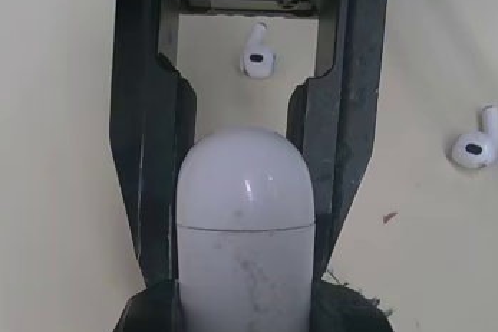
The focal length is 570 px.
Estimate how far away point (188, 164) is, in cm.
8.7
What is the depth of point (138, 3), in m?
0.113
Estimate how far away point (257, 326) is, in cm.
8.1
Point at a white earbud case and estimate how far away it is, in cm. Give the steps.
Location: (243, 283)
Opposite edges: (178, 269), (312, 269)
Size in pixels = 312 − 178 = 134 px
Actual size ≈ 2.0 cm
Distance = focal length × actual size ÷ size in pixels = 570 × 2.0 ÷ 134 = 8.5 cm
